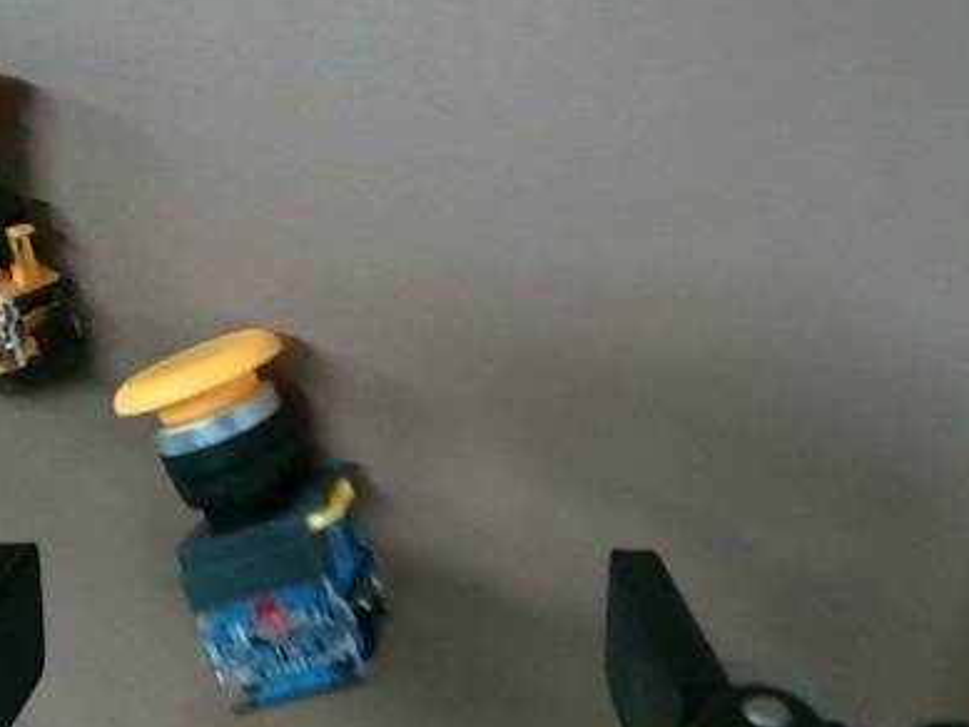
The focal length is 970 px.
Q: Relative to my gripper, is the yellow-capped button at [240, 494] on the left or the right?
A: Left
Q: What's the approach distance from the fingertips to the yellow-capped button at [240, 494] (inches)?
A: About 1.8 in
